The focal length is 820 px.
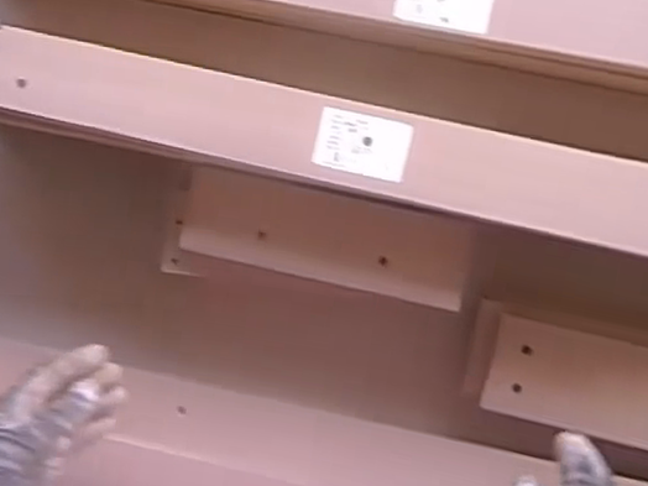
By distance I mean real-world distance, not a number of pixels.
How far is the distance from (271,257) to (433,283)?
0.12 m

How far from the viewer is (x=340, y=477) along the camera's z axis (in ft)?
2.22

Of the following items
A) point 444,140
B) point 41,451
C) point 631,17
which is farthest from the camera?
point 631,17

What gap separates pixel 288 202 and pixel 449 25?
0.555 ft

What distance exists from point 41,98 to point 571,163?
38.2 centimetres

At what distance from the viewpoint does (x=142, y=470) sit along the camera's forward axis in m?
0.62

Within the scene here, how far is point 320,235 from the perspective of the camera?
630 millimetres

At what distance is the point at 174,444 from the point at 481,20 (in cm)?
39.5

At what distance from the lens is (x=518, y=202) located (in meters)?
0.59

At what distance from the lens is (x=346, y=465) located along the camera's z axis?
2.242 ft

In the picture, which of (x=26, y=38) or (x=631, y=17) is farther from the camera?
(x=631, y=17)

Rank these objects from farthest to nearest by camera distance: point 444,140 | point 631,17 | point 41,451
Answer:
point 631,17 > point 444,140 > point 41,451

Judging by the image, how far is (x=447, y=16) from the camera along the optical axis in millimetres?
579

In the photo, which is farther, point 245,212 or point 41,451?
point 245,212

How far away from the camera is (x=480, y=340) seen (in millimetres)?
691

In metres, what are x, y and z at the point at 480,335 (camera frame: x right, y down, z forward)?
(0.128, 0.077, 0.693)

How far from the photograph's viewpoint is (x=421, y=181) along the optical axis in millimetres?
584

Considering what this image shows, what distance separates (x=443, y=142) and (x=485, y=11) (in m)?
0.09

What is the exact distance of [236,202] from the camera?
625 millimetres

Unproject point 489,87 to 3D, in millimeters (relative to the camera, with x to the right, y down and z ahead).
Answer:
(124, -118, 645)

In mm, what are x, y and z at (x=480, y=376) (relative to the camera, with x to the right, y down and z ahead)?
(127, 110, 685)

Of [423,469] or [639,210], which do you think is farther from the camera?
[423,469]

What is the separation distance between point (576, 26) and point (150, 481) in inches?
19.14
